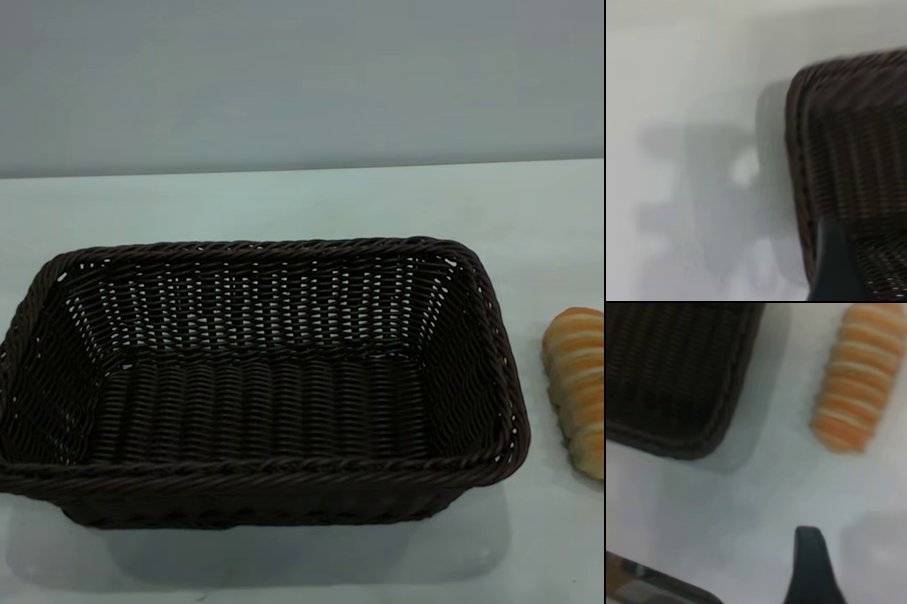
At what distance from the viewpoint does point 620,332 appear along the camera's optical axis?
1.431 feet

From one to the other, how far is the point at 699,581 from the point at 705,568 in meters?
0.014

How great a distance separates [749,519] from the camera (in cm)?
38.7

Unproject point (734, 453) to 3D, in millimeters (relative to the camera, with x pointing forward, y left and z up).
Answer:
(402, 23, 0)

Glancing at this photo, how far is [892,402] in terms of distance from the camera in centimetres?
38.0

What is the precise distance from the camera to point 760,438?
399mm

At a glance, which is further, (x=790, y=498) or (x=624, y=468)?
(x=624, y=468)

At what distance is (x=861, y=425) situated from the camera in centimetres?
34.4

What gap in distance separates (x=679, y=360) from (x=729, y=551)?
0.204m

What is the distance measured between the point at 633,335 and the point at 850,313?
0.753ft

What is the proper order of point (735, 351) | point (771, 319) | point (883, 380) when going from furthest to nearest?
point (771, 319) → point (883, 380) → point (735, 351)

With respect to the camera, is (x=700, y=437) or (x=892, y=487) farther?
(x=892, y=487)

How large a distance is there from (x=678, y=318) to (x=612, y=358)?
0.280ft

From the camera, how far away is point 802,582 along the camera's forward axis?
9.2 cm

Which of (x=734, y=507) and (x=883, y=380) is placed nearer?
(x=883, y=380)

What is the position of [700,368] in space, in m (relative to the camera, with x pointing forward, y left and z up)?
(0.413, 0.059, 0.089)

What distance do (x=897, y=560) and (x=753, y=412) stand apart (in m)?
0.191

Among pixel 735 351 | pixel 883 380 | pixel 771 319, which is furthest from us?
pixel 771 319

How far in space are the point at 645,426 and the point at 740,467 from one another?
10.1 centimetres

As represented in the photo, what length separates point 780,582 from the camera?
0.371 meters

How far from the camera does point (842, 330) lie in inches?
14.38

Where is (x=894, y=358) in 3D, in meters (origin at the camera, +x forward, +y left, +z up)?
(0.354, -0.120, 0.083)

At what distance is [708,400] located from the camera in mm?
405
